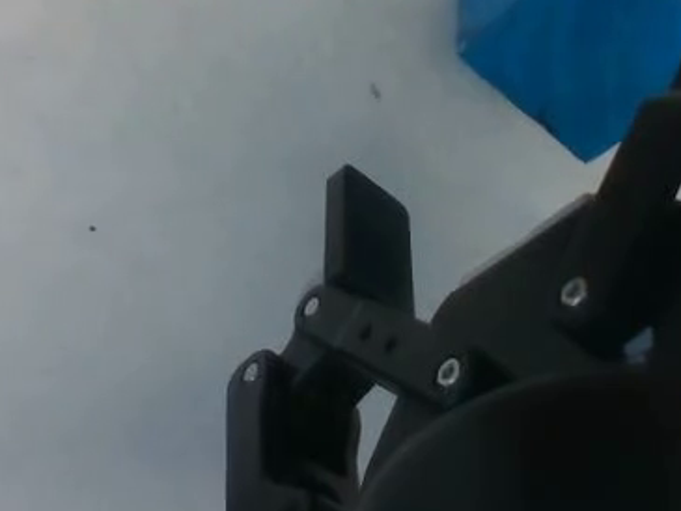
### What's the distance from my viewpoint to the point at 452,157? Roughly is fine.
14 in

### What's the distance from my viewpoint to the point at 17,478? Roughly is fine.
19 in

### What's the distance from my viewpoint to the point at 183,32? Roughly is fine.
13 in

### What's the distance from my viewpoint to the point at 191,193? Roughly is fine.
15 in

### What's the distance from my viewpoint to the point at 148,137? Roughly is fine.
14 in

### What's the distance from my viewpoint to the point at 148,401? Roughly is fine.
17 in

